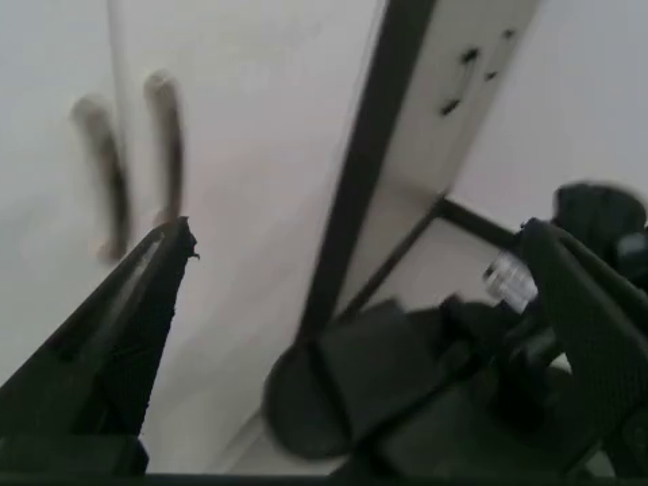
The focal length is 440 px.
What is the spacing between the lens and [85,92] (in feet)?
0.647

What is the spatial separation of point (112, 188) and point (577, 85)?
1187mm

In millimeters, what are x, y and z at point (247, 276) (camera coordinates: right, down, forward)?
(-72, 31, 401)

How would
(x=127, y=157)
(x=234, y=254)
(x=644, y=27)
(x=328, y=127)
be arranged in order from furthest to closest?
(x=644, y=27) > (x=328, y=127) > (x=234, y=254) > (x=127, y=157)

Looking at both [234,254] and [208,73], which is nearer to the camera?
[208,73]

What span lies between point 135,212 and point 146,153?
0.034 metres

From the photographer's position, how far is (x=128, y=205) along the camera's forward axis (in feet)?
0.783

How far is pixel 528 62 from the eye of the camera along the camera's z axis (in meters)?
1.114

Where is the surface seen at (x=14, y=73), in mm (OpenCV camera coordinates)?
(-123, -67, 170)

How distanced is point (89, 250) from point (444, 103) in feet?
2.320

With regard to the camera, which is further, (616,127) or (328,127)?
(616,127)

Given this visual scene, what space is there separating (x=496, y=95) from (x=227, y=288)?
107.5 cm

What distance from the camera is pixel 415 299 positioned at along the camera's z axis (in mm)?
1191

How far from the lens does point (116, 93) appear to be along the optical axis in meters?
0.211

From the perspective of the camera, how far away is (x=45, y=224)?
19.7 cm

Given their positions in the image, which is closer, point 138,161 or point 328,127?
point 138,161

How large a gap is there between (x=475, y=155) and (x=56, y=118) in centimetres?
127.2

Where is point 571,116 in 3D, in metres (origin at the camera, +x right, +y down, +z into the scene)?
(0.636, -0.325, 1.115)

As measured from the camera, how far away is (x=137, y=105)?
22.4 centimetres

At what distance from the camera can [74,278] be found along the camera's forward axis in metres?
0.221

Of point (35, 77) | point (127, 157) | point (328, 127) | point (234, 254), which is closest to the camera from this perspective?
point (35, 77)

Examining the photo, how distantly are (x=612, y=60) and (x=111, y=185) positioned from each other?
1188 millimetres

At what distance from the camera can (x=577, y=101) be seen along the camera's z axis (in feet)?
3.585
